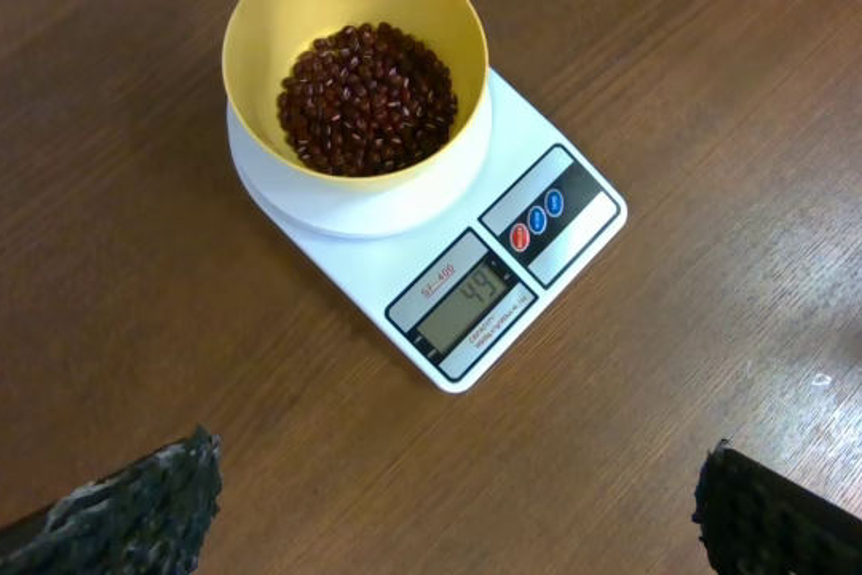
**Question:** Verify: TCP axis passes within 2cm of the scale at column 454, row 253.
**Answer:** Nope

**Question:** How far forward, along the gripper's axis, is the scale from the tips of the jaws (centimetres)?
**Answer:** Around 19.5cm

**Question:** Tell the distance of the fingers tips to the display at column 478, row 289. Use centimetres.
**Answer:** Around 19.5cm

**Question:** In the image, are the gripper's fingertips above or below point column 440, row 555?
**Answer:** Above

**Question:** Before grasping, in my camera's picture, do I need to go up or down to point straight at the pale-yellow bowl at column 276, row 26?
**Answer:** Up

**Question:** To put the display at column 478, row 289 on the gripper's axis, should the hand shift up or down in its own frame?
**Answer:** Down

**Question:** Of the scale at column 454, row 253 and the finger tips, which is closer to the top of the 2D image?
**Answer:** The scale at column 454, row 253

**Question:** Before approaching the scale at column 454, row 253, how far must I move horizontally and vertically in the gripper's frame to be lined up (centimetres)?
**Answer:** Left by 0.7cm, then down by 3.6cm

